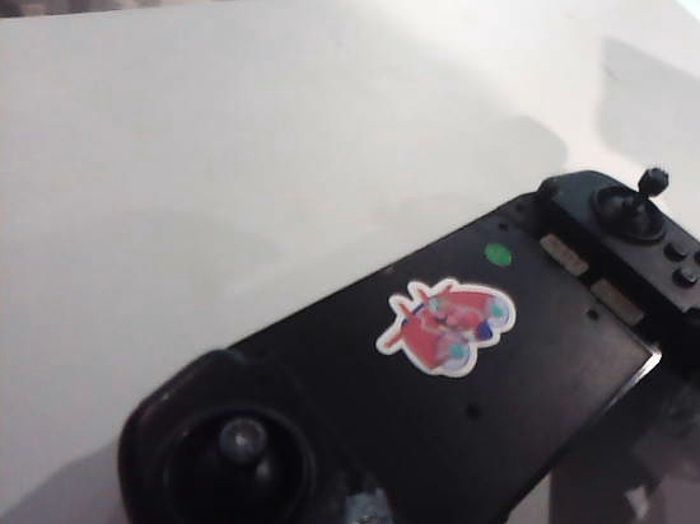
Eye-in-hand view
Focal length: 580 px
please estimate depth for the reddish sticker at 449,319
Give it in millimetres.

Roughly 184 mm.

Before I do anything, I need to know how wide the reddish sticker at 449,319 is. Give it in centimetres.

3.5 cm, roughly.

